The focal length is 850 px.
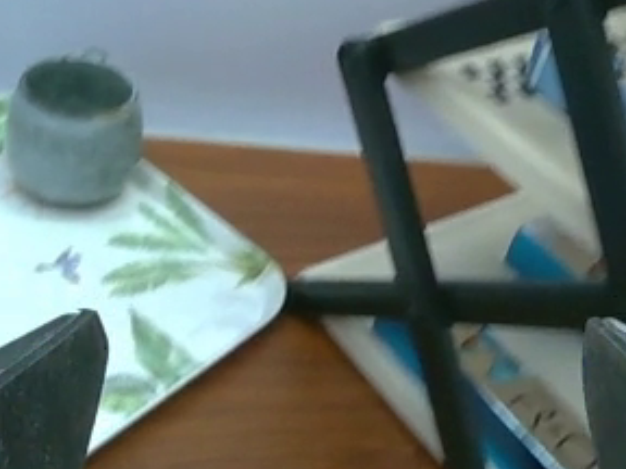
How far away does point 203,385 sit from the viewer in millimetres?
560

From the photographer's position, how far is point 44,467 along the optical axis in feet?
0.42

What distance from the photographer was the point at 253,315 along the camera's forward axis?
0.60 metres

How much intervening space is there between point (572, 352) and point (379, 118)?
263 mm

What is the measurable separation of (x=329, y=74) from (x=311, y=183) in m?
0.11

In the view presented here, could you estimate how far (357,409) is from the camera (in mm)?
574

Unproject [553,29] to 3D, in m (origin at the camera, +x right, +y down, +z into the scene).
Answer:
(0.105, -0.090, 0.361)

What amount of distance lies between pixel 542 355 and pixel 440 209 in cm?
19.1

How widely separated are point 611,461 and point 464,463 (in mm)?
374

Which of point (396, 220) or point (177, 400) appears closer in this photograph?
point (396, 220)

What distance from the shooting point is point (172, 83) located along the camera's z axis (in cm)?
75.4

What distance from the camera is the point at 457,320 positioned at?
48.3 cm

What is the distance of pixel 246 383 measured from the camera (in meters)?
0.57

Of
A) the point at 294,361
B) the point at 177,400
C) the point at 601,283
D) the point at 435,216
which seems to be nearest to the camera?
the point at 601,283

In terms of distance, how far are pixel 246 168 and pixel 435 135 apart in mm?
197

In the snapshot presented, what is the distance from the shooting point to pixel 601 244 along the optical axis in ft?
1.22

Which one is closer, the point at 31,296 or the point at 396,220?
the point at 396,220

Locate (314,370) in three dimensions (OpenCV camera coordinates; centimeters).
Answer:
(0.2, 9.3, 59.0)

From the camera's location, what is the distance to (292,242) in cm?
68.1

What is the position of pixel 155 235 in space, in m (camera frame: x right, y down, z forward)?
(-0.116, 0.000, 0.645)

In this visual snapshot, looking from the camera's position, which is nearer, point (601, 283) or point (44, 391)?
point (44, 391)

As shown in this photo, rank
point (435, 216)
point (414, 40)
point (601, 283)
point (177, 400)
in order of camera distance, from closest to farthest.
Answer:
point (601, 283), point (414, 40), point (177, 400), point (435, 216)

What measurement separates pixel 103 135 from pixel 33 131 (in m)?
0.05
